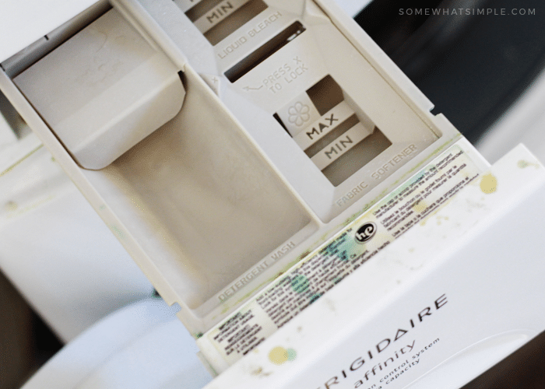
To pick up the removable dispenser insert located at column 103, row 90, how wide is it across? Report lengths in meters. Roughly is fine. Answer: 0.07
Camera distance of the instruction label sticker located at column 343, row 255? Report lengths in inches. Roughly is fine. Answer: 13
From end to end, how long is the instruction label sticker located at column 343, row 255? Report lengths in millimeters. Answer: 151
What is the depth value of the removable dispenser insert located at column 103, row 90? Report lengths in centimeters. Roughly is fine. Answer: 37
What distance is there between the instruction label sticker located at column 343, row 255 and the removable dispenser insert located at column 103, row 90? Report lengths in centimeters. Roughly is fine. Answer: 16
